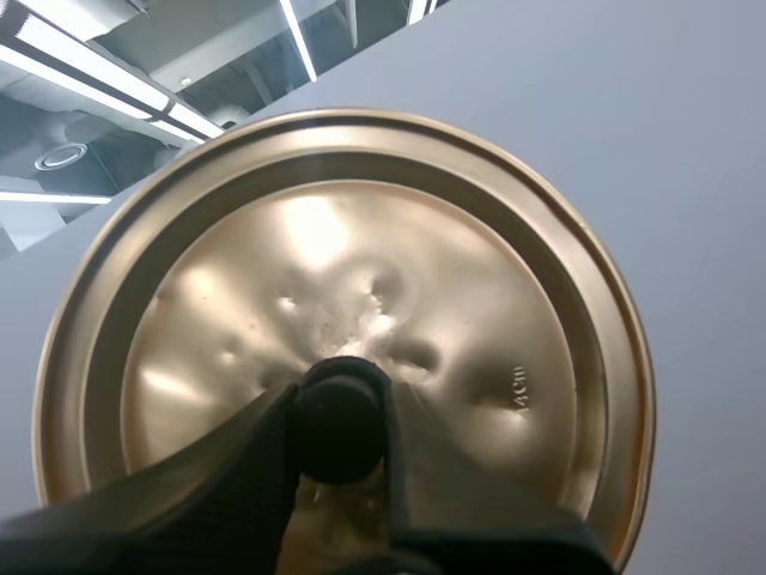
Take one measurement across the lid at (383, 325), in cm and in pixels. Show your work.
True span ≈ 17.2 cm
Edges: (71, 290), (648, 356)
Span in pixels = √((648 − 71)² + (356 − 290)²) = 581 px
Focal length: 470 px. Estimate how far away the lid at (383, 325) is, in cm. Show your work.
Distance = focal length × true span ÷ span in pixels = 470 × 17.2 ÷ 581 = 13.9 cm
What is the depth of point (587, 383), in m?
0.141
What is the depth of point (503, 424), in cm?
14.7
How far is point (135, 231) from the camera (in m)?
0.139
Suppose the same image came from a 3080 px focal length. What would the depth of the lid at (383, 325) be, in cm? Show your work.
Distance = focal length × true span ÷ span in pixels = 3080 × 17.2 ÷ 581 = 91.2 cm
